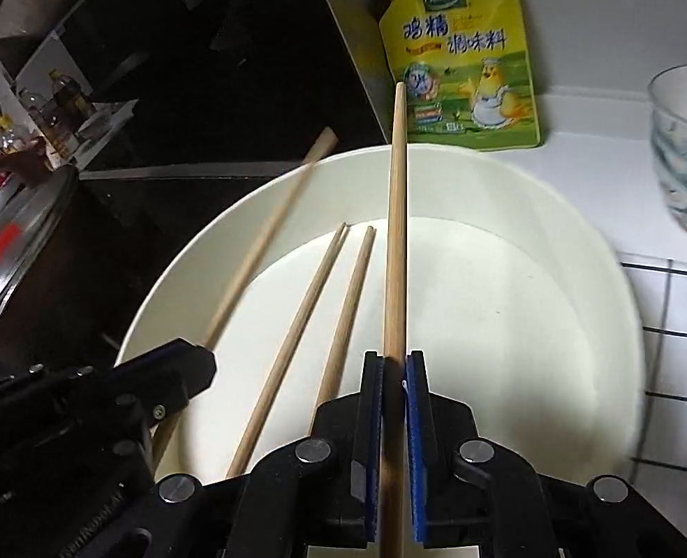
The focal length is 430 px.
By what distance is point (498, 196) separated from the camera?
0.24 metres

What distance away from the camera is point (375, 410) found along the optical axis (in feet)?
0.32

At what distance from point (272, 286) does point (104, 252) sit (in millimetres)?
159

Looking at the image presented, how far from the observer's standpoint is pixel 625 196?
0.883 ft

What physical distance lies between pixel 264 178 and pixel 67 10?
1.214 feet

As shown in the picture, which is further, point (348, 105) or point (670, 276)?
point (348, 105)

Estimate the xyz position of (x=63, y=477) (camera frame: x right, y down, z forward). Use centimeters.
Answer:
(-7.3, 5.1, 8.5)

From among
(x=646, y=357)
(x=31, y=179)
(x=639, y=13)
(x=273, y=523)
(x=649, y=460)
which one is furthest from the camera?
(x=31, y=179)

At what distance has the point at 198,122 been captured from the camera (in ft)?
1.53

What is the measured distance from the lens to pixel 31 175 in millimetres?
298

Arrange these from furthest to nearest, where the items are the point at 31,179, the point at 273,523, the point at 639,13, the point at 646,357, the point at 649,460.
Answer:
the point at 31,179, the point at 639,13, the point at 646,357, the point at 649,460, the point at 273,523

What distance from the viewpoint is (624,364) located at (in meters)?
0.14

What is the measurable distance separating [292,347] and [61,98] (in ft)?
4.14

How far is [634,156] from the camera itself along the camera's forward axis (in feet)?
0.93

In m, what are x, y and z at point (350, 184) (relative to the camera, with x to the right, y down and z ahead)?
(0.005, -0.066, 0.295)

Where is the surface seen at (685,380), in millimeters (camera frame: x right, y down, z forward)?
(186, 59, 177)

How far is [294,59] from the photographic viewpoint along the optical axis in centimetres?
32.7

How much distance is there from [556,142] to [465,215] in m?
0.14

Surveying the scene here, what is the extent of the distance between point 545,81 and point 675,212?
0.17 meters

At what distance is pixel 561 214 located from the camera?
0.19 m

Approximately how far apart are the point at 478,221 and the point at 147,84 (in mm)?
428

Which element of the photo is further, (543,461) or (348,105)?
(348,105)

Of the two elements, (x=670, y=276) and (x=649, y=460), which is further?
(x=670, y=276)
